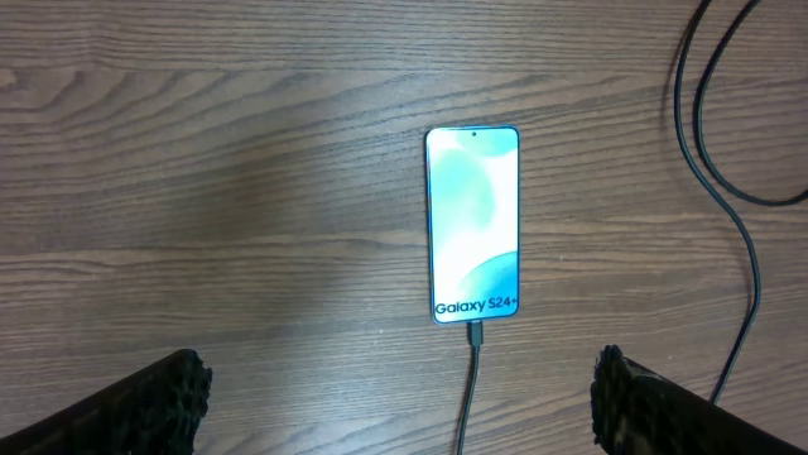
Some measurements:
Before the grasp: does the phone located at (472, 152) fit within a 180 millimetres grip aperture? yep
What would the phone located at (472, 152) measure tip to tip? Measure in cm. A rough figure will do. around 16 centimetres
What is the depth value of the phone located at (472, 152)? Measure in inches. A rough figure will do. around 13 inches
